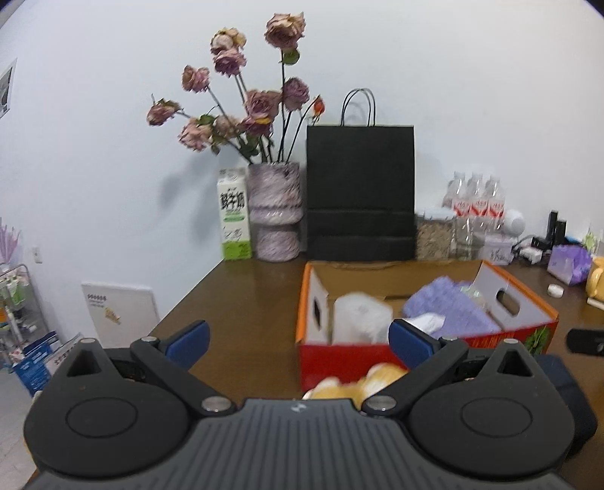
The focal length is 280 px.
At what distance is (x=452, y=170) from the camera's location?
0.68 meters

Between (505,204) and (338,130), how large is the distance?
1.807 ft

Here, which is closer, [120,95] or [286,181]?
[286,181]

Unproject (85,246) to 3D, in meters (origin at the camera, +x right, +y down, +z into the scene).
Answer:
(-0.871, -0.023, 0.902)

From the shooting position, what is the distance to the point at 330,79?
2.116 ft

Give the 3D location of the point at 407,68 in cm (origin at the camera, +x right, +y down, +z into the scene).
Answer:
(29.2, -50.1, 60.5)

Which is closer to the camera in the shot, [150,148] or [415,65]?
[415,65]

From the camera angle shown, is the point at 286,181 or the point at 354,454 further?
the point at 286,181

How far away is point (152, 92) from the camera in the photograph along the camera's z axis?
70.1cm

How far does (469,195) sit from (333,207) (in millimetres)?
387

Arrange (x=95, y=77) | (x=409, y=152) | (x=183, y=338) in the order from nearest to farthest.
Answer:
(x=183, y=338), (x=409, y=152), (x=95, y=77)

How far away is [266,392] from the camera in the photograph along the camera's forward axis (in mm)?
282

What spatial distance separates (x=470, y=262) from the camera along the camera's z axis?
443 mm

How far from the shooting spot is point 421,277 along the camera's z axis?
458 millimetres

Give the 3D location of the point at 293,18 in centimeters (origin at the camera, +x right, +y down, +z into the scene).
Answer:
(-1.2, -40.4, 36.3)

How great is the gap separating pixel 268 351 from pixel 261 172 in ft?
1.37

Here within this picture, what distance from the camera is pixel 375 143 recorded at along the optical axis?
58.9cm

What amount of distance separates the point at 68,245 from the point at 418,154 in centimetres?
136.5

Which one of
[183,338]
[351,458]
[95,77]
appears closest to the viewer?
[351,458]

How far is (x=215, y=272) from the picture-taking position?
0.63 m

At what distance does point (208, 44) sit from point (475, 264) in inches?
35.25

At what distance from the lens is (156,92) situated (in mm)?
700

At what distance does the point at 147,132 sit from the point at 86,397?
92.1 centimetres
